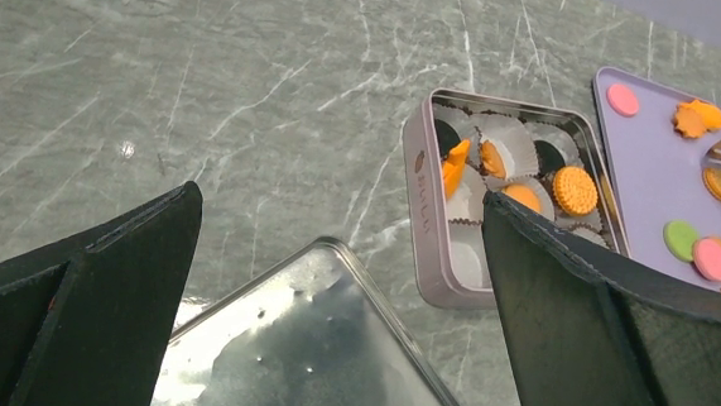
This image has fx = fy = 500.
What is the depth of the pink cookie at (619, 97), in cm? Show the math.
Actual size ≈ 4.4 cm
Edge pixels: (609, 87), (635, 113)
Size in pixels = √((635 - 609)² + (113 - 87)²) = 37 px
Depth = focal length × actual size / size in pixels = 500 × 4.4 / 37 = 59.5 cm
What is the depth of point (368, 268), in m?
0.403
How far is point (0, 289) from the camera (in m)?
0.073
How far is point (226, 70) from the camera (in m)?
0.448
